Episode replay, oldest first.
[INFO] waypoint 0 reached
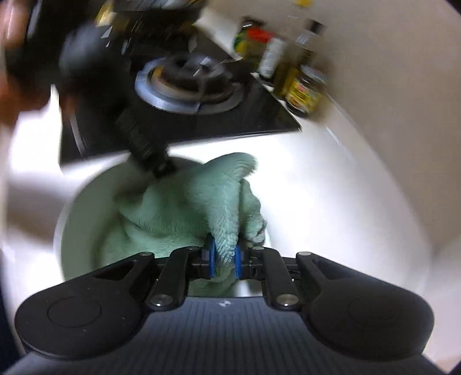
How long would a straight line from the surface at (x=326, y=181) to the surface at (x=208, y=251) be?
About 30.7 centimeters
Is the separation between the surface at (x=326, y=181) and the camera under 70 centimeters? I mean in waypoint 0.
Yep
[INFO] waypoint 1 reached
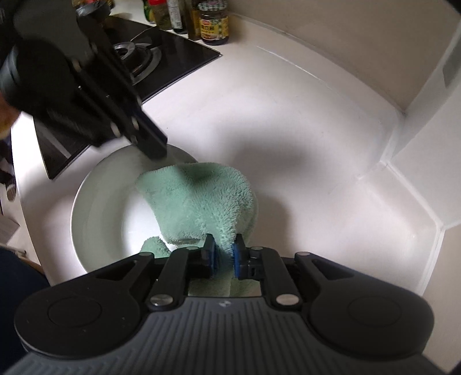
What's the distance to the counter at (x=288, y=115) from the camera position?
About 34.7 centimeters
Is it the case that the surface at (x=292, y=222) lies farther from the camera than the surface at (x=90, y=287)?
Yep
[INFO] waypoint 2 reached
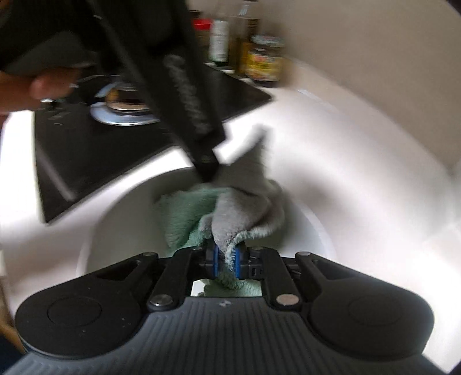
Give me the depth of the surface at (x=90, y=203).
About 26.7 centimeters
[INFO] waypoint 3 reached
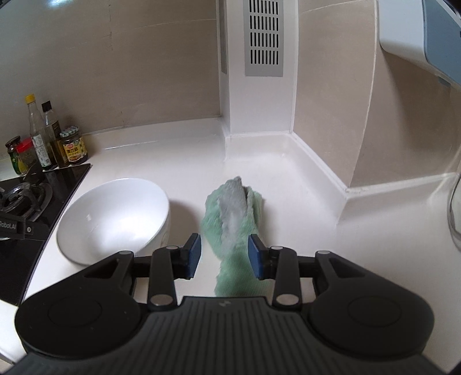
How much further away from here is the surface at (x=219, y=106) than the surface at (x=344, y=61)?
About 35.9 centimeters
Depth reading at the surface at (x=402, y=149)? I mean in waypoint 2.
About 30.9 centimeters
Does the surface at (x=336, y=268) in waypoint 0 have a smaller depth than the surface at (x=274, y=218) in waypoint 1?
Yep
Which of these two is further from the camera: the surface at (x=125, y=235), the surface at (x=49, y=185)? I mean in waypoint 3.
The surface at (x=49, y=185)
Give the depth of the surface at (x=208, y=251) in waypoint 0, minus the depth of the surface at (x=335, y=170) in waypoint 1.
-20.0 centimeters
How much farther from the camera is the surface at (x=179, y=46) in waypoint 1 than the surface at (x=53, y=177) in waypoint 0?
17.9 centimeters
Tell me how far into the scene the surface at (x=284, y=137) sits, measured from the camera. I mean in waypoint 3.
About 48.0 centimeters
